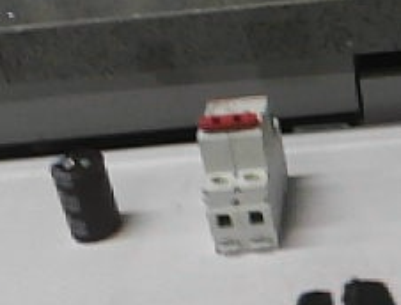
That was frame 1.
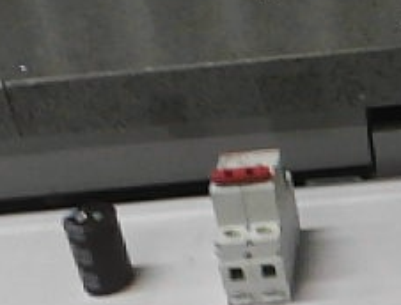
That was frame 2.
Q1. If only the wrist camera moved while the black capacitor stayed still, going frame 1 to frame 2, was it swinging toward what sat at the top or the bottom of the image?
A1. The top.

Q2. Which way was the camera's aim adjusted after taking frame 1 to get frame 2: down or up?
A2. Up.

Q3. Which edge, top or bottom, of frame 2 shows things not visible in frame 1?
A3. Top.

